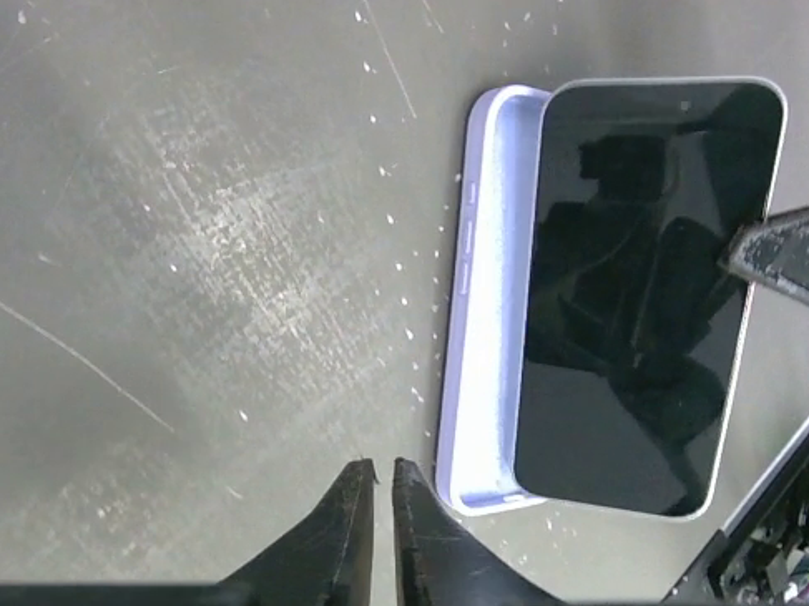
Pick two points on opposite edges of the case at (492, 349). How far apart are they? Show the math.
True size ≈ 15.3 cm
Opposite edges: (491, 514), (496, 89)
Size in the image = √((496 − 491)² + (514 − 89)²) = 425 px
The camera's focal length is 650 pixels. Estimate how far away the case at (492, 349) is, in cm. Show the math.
Depth = focal length × true size ÷ size in the image = 650 × 15.3 ÷ 425 = 23.4 cm
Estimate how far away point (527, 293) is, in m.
0.232
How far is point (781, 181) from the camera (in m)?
0.333
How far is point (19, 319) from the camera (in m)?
0.157
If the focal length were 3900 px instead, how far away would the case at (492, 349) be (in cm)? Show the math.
Depth = focal length × true size ÷ size in the image = 3900 × 15.3 ÷ 425 = 140.4 cm
